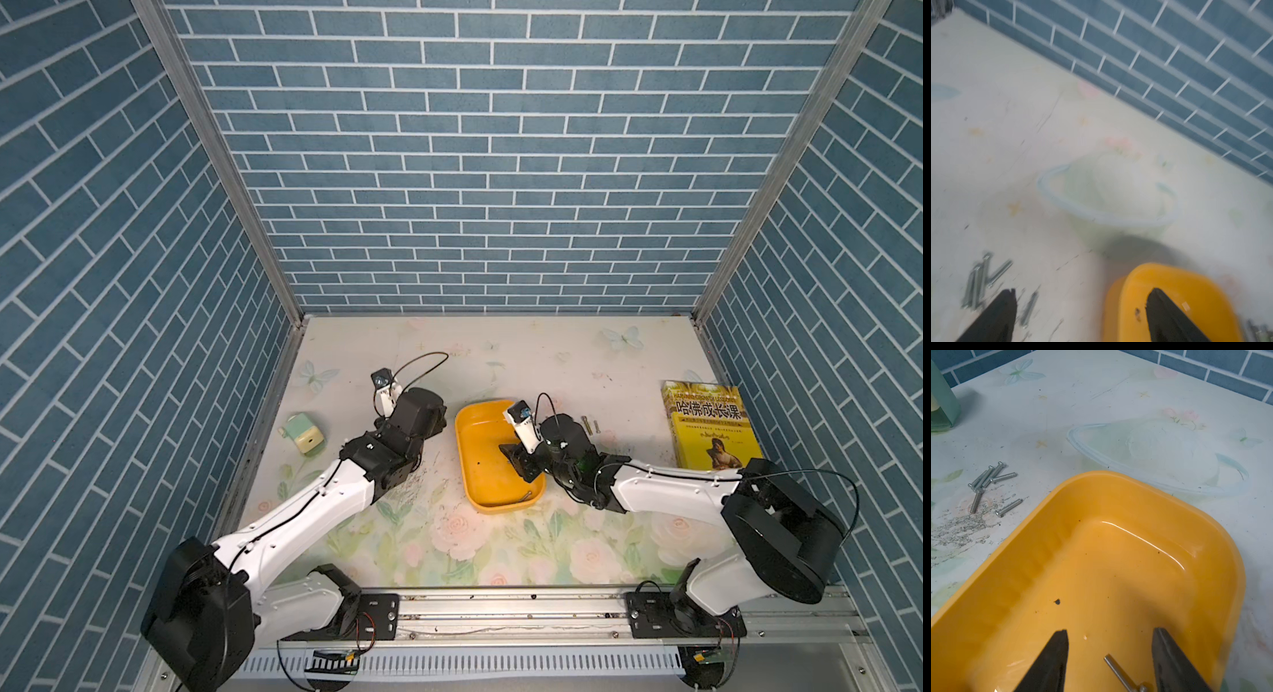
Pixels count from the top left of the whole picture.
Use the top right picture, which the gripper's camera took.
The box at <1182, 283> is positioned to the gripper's right.
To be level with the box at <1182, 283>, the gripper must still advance 10.9 cm.
